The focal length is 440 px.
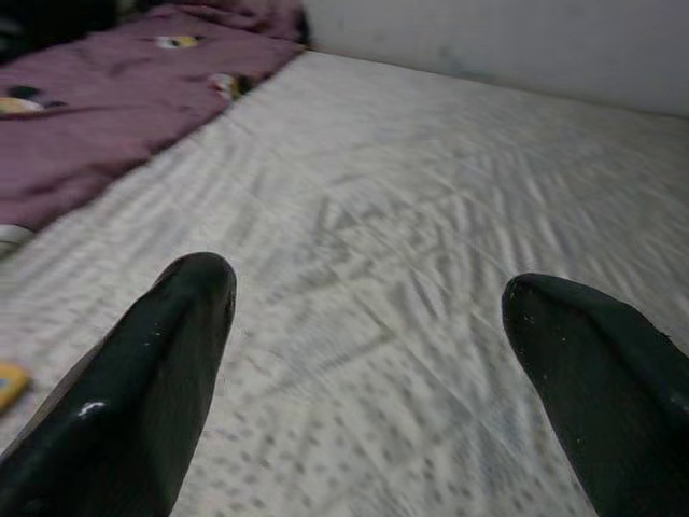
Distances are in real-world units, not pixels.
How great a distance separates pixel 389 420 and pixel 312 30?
3.889 feet

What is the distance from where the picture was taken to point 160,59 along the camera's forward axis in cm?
92.0

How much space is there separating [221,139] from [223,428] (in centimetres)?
52.6

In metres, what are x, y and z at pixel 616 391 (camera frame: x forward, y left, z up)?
(0.065, -0.040, -0.020)

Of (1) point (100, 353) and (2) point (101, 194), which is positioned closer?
(1) point (100, 353)

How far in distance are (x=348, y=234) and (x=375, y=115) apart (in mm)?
431

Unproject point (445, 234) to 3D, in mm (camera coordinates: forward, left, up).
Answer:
(574, -127, 31)

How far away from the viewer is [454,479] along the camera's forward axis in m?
0.314

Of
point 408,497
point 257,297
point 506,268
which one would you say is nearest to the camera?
point 408,497

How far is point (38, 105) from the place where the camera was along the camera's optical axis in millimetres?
706

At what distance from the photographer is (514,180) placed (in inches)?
28.80

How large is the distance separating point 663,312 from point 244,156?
0.597 metres

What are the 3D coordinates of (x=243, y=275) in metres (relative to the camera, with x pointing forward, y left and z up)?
(0.465, 0.111, -0.018)

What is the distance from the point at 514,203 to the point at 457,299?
27.2 cm

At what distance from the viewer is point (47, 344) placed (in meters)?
0.368

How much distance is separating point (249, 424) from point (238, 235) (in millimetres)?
251

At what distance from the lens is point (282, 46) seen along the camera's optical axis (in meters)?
1.109

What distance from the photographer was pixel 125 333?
0.066 meters

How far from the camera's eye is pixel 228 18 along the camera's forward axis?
1.158 metres

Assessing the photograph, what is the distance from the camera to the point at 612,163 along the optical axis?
858 mm

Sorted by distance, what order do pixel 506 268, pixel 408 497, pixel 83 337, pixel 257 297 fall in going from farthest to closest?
pixel 506 268 > pixel 257 297 > pixel 83 337 > pixel 408 497

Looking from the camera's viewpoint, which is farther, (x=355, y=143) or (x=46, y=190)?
(x=355, y=143)

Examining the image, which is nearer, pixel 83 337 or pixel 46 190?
pixel 83 337
